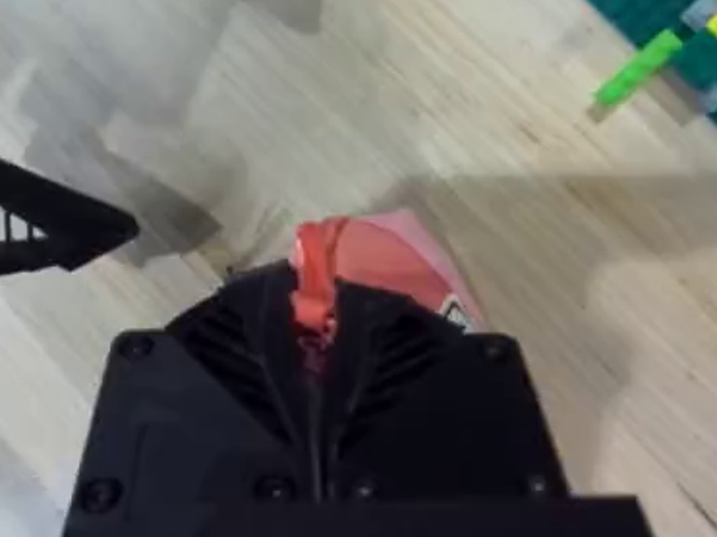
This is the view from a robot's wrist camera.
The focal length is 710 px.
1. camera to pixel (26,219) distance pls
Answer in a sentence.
It's roughly 22.3 centimetres from the lens.
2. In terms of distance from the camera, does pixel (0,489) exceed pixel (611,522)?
Yes.
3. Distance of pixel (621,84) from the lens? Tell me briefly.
25.0 centimetres, roughly.
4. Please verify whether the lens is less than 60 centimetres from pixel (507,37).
Yes.
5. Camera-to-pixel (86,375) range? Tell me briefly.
About 33.7 centimetres.
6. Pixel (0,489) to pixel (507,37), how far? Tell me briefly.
About 32.3 centimetres, straight-line.
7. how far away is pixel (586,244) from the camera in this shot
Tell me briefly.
Looks like 30.7 centimetres.
